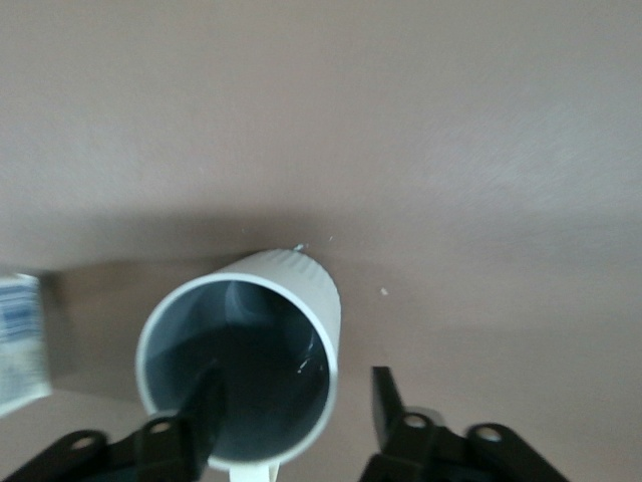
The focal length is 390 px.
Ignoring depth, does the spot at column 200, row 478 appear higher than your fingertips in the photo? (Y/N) N
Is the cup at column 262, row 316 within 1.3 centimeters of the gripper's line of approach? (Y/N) N
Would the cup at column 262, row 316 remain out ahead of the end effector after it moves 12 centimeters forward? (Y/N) N
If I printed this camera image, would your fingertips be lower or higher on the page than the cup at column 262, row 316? lower
